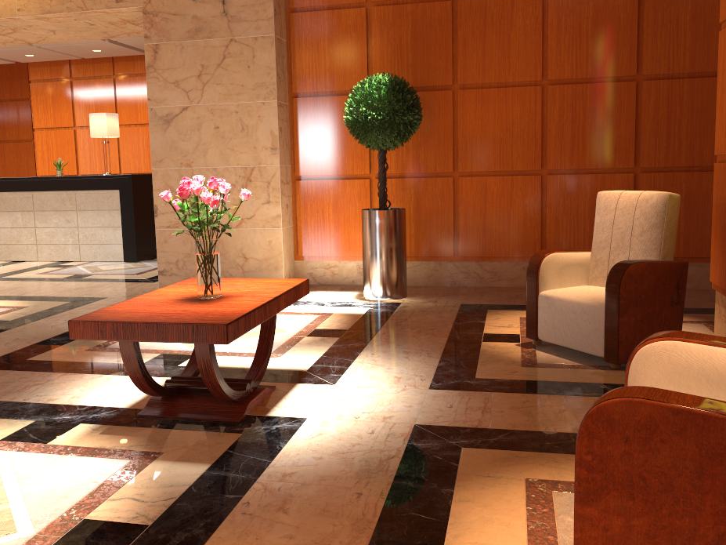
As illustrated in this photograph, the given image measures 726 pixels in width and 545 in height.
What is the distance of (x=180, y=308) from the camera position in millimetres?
3135

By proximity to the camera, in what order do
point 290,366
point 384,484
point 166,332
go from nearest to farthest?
point 384,484, point 166,332, point 290,366

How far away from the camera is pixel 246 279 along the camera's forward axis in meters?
3.93

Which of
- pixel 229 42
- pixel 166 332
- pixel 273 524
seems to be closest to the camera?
pixel 273 524

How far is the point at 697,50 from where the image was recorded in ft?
19.4

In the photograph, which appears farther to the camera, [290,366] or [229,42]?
[229,42]

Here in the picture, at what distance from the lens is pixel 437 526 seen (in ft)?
7.35

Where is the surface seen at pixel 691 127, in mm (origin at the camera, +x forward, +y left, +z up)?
(6019, -2849, 1259)

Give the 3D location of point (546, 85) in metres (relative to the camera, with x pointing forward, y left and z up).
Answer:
(6.24, -1.65, 1.68)

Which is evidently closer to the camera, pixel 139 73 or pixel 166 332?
pixel 166 332

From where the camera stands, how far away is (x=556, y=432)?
3.00 m

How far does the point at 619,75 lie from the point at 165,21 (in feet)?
13.8

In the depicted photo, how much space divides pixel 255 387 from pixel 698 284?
449 centimetres

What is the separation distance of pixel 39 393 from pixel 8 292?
3.75 metres

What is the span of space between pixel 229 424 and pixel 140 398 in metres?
0.66

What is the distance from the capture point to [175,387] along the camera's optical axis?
11.3ft

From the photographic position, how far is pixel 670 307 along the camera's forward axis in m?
3.98

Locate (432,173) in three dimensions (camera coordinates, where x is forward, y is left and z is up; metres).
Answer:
(6.57, -0.66, 0.94)

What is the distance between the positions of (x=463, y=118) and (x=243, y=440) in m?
4.29

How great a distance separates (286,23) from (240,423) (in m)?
4.64

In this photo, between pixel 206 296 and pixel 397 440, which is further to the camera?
pixel 206 296

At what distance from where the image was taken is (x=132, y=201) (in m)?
8.95

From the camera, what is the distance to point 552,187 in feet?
20.8
